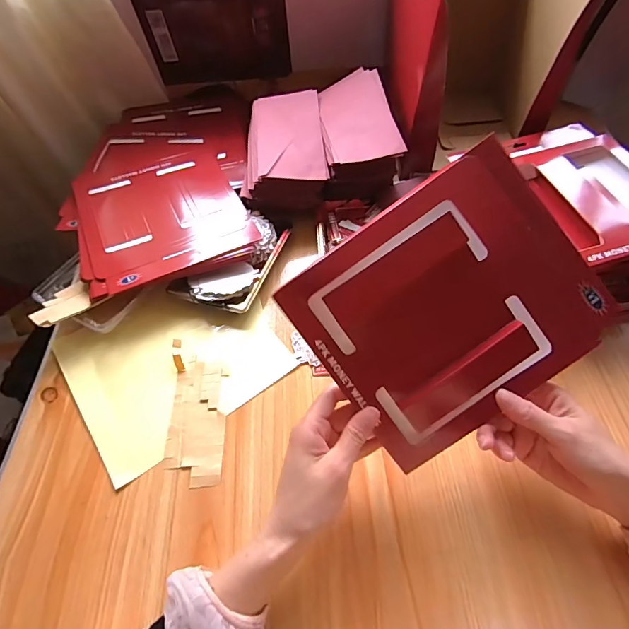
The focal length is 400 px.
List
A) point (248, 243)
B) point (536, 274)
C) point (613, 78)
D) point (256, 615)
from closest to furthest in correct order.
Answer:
point (256, 615), point (536, 274), point (248, 243), point (613, 78)

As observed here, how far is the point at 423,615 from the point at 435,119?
557mm

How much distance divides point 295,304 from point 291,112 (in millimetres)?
409

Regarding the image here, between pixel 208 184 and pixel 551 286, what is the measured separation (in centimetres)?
47.3

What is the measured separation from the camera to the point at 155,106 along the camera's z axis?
74.9 cm

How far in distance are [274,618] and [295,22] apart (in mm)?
819

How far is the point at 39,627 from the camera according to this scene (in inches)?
13.16

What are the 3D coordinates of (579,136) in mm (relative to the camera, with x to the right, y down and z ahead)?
(358, -240, 537)

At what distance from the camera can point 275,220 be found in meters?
0.576

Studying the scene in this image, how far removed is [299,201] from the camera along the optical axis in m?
0.586

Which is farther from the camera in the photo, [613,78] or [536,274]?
[613,78]

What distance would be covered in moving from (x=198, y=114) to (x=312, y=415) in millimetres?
627

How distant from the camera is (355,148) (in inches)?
21.55

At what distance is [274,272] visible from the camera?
1.746ft

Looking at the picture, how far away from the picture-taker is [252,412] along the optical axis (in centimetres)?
43.2

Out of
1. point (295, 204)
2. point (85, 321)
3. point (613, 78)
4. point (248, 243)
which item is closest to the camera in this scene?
point (85, 321)

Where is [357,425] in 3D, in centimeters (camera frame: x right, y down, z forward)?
(3.6, 9.2, 32.7)

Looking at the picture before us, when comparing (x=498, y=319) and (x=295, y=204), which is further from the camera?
(x=295, y=204)

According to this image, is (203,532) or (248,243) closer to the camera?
(203,532)

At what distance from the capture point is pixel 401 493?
37.5 cm

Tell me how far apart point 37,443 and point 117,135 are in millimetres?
516

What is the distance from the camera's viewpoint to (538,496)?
1.192 ft

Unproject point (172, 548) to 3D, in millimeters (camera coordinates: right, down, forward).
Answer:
(-128, 213, 362)
